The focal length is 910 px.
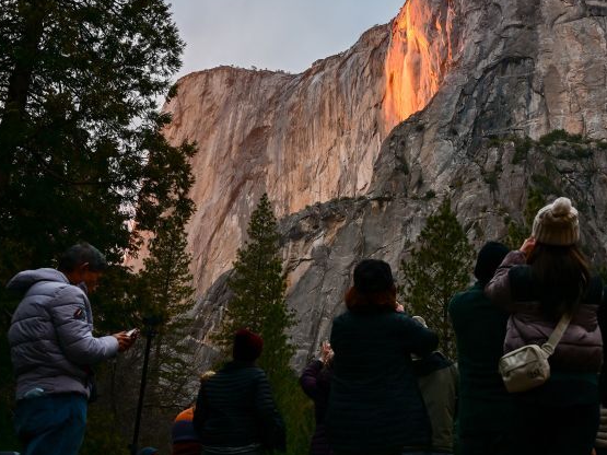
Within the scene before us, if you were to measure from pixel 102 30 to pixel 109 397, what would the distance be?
20462mm

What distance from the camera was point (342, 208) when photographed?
7181 centimetres

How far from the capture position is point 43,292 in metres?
5.60

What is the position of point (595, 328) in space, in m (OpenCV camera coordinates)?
(1.53, 0.53, 4.65)

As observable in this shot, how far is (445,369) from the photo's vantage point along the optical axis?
6457 mm

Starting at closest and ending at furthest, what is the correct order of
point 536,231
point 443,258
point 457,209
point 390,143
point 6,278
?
point 536,231 < point 6,278 < point 443,258 < point 457,209 < point 390,143

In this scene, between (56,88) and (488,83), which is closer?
(56,88)

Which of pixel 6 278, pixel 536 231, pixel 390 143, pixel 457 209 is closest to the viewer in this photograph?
pixel 536 231

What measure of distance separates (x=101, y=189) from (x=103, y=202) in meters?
0.26

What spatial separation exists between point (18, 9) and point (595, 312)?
12797mm

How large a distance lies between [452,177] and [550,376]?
2584 inches

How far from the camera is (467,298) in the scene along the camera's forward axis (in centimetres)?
524

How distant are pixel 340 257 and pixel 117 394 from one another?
1376 inches

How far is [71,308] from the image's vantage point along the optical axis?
5.54 metres

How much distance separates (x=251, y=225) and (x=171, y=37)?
27.3 m

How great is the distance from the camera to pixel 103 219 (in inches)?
626

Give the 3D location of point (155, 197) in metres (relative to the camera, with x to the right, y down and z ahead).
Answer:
(-2.73, -0.56, 17.17)

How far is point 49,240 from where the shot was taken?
15.1 meters

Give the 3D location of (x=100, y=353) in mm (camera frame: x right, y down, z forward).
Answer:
(-1183, 738, 5446)

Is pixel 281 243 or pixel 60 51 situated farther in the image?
pixel 281 243

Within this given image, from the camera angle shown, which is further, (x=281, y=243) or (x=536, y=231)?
(x=281, y=243)

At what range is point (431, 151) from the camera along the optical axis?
242ft

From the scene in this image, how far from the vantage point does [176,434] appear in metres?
8.36
